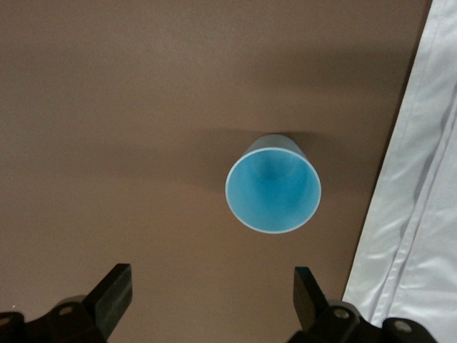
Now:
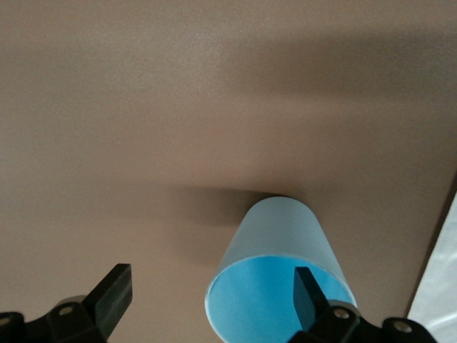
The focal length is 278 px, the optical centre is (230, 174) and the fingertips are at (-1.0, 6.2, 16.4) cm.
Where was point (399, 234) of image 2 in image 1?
[357, 162]
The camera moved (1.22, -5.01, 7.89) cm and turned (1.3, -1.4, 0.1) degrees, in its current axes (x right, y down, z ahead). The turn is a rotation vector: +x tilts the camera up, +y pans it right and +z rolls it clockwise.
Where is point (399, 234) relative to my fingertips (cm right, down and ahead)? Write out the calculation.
Match in image 1: (357, 162)
Lens distortion: small
Without the rotation = (357, 162) rotated by (-1.3, 1.4, -0.1) degrees = (365, 168)
Shift in y = 168 - 234 = -66 px
Pixels from centre = 168 - 174 = -6 px
Depth = (focal length · move down - pixels from centre · move ahead) / shift = (278 · (-5.01) - (-6) · 7.89) / (-66) = (-1392.78 - (-47.34)) / (-66) = -1345.44 / (-66) = 20.4 cm
Right of the camera ≈ 12.6 cm
Down from the camera ≈ 4.4 cm
Offset = (right, down, depth) - fingertips = (12.6, 4.4, 20.4) - (-1.0, 6.2, 16.4) = (13.6, -1.8, 4.0) cm
Would closing now pinch that exact spot? no
